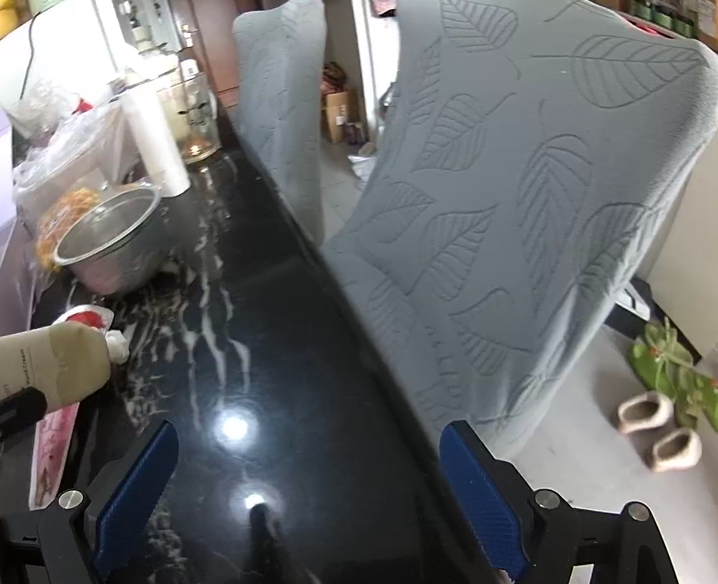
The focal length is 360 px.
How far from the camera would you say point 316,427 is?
160mm

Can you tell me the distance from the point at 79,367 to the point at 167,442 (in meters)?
0.091

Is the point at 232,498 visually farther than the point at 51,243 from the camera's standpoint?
No

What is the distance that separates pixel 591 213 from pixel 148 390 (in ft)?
1.164

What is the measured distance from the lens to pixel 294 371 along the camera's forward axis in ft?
0.602

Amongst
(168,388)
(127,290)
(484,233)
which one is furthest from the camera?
(484,233)

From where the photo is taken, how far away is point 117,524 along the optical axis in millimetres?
56

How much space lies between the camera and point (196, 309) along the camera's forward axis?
0.220m

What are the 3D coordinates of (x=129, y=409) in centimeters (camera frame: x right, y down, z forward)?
(-12.9, 6.6, 16.7)

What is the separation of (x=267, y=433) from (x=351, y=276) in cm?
42.5

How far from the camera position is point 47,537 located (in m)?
0.040

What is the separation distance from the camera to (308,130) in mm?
597

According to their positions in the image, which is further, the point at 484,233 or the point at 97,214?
the point at 484,233

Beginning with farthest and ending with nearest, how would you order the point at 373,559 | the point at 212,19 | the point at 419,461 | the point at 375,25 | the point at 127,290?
1. the point at 212,19
2. the point at 375,25
3. the point at 127,290
4. the point at 419,461
5. the point at 373,559

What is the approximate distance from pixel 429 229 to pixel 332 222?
1.149 meters

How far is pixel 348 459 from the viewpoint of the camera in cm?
14.9

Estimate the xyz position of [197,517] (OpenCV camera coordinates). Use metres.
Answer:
(-0.070, 0.101, 0.127)

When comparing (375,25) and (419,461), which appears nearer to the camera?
(419,461)

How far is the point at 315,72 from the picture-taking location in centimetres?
53.5

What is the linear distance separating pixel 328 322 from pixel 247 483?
0.100m

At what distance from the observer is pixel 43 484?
110 millimetres

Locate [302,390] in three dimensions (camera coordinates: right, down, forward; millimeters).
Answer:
(-28, 49, 176)

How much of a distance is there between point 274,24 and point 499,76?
548 mm
